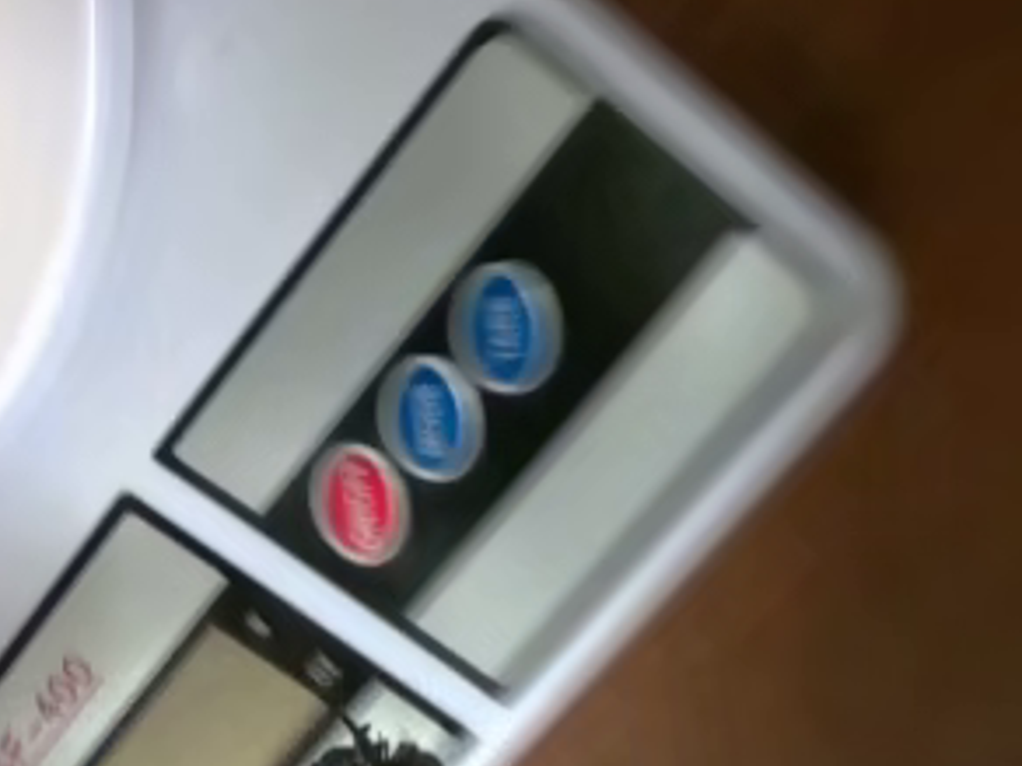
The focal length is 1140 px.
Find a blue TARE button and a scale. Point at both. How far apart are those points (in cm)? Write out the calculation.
Blue TARE button: at (425, 407), depth: about 13.9 cm
Scale: at (474, 320), depth: about 13.6 cm
Gap in the image plane: about 1.2 cm
Depth gap = 13.9 - 13.6 = 0.3 cm
Distance = sqrt(gap in the image plane^2 + depth gap^2) = sqrt(1.2^2 + 0.3^2) = 1.2 cm
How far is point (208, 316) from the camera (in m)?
0.137
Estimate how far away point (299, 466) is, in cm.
14.1
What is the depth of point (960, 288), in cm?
14.8
